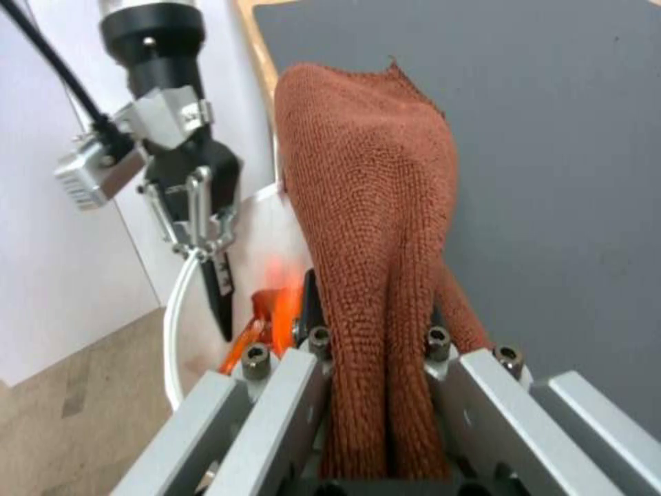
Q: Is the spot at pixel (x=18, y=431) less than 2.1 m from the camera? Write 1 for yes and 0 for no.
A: 1
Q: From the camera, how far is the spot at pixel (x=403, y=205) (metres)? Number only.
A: 0.112
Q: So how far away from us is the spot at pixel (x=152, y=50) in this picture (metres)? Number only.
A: 0.231
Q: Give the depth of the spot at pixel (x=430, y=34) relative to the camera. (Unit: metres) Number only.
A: 0.319
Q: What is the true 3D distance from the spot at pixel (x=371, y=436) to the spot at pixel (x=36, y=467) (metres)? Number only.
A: 1.116
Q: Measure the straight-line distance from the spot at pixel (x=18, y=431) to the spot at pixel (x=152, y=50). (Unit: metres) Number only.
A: 1.094
